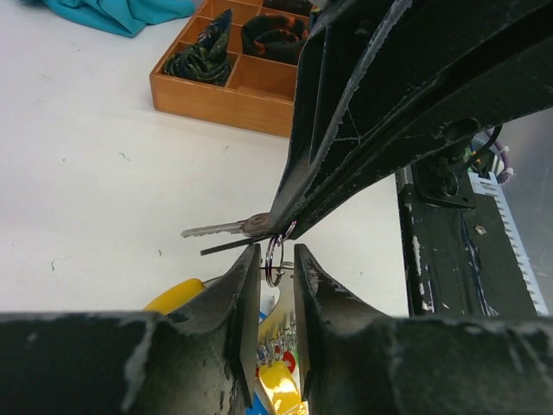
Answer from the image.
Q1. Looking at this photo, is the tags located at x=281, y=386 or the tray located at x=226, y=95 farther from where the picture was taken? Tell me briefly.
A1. The tray is more distant.

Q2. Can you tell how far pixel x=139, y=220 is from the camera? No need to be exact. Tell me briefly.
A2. Pixel x=139, y=220 sits about 32 cm away.

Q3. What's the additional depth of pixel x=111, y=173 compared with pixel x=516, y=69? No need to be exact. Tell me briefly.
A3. 27 cm farther.

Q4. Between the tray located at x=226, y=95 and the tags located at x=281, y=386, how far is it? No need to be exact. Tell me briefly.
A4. They're about 30 cm apart.

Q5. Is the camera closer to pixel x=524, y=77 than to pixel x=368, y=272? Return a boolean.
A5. True

